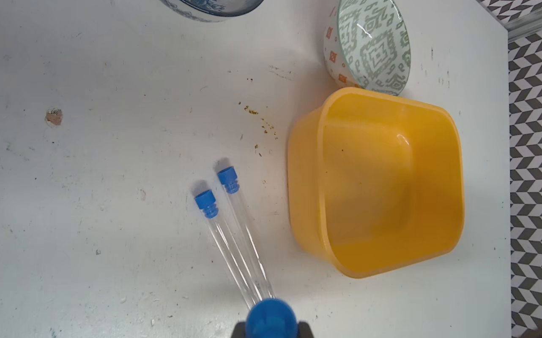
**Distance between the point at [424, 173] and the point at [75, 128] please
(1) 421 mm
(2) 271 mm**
(1)

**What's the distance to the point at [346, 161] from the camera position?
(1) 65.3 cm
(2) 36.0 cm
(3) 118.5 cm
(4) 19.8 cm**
(2)

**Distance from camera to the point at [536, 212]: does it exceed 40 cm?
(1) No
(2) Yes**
(2)

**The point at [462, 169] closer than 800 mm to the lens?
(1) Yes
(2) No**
(1)

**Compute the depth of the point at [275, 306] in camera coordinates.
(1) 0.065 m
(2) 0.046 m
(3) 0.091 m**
(3)

